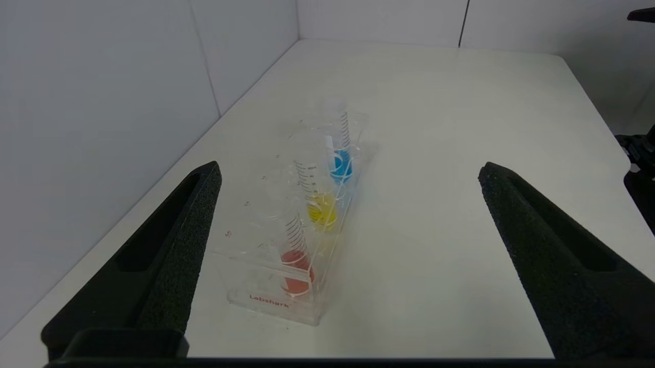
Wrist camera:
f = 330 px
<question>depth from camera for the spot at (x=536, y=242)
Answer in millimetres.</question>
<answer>Depth: 87 mm.</answer>
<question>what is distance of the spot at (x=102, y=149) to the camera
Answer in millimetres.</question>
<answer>Maybe 354 mm.</answer>
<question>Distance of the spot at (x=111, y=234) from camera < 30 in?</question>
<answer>yes</answer>
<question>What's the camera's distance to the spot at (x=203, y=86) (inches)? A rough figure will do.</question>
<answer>20 in from the camera.</answer>
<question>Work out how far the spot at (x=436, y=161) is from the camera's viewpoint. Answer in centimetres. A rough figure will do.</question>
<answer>It's 45 cm away.</answer>
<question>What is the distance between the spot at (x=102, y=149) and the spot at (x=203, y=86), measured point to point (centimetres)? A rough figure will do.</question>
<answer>Somewhere around 20 cm.</answer>
